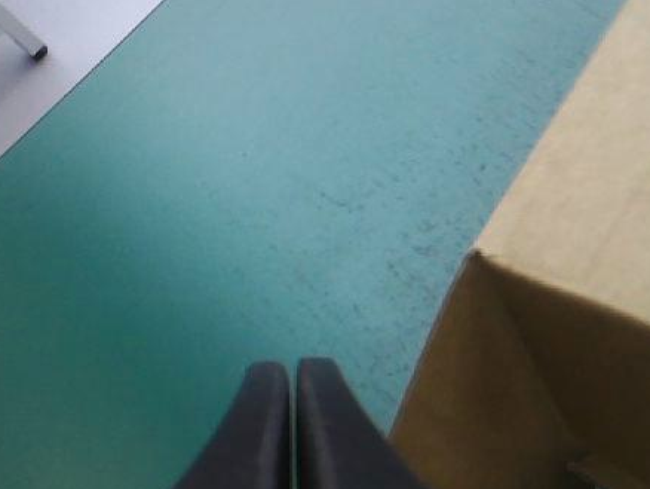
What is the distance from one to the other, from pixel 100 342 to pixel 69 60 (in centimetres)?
140.3

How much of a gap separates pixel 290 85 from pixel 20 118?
1.371 metres

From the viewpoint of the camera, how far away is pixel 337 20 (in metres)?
0.525

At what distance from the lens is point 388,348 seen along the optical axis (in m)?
0.414

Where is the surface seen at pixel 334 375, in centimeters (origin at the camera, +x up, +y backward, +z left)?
(-1.9, -11.0, -0.1)

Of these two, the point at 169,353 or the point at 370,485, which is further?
the point at 169,353

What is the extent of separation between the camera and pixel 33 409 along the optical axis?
47.8cm

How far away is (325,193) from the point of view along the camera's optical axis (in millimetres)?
469

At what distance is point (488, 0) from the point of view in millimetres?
485

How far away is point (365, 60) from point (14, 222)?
29.4 cm

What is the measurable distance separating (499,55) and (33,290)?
357 mm

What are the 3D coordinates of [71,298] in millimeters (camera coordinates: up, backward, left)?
(-37, -506, 177)

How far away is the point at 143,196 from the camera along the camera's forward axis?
20.53 inches

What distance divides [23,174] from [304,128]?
241 millimetres

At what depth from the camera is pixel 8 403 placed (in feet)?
1.597

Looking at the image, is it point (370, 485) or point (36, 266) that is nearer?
point (370, 485)

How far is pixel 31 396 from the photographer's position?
48.3 centimetres

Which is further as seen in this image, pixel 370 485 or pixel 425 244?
pixel 425 244

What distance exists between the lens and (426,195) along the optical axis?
44.3 centimetres

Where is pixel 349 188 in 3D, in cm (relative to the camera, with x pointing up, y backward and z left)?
(3.6, -46.5, -1.5)

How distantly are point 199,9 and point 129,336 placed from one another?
27.2cm
